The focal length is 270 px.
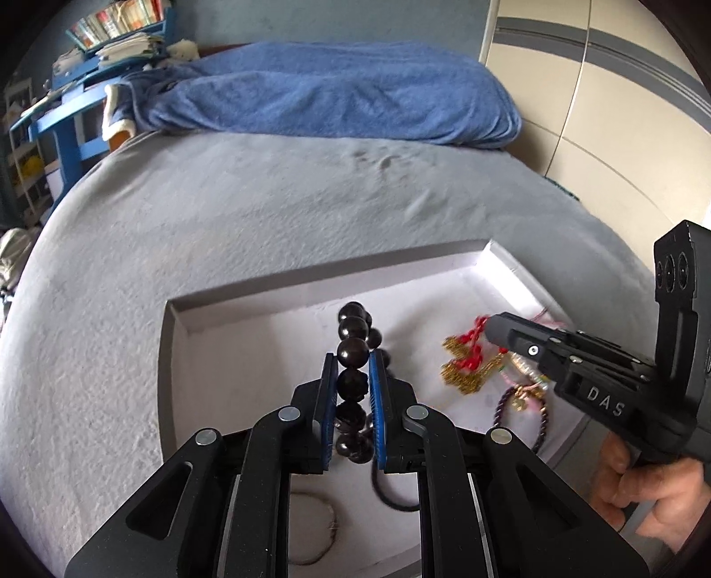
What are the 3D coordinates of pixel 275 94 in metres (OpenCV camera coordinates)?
(-0.227, -0.568, 0.602)

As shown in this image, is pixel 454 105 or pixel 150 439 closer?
pixel 150 439

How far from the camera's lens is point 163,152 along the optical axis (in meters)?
0.458

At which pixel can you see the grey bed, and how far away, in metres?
(222, 214), 0.295 metres

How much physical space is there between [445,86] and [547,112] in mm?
891

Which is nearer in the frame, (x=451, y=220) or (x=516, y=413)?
(x=516, y=413)

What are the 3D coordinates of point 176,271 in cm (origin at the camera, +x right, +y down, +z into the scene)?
(-17.1, -2.2, 22.0)

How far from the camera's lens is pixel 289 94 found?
0.605 metres

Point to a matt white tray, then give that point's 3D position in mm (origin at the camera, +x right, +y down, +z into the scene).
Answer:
(249, 338), at (-75, 31, 181)

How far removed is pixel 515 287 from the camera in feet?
0.770

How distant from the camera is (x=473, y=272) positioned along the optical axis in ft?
0.860

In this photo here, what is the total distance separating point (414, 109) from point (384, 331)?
796 millimetres

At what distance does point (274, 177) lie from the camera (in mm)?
380

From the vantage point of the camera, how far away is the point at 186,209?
0.295m

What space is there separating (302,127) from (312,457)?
78.3 cm

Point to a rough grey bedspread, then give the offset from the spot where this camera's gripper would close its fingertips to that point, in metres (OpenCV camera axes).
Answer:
(267, 200), offset (-0.114, -0.155, 0.196)

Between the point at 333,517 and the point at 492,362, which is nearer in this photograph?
the point at 333,517

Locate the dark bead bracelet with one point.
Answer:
(353, 351)

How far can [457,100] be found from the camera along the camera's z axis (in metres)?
0.673

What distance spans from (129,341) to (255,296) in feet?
0.380

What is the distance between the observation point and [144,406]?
0.129m
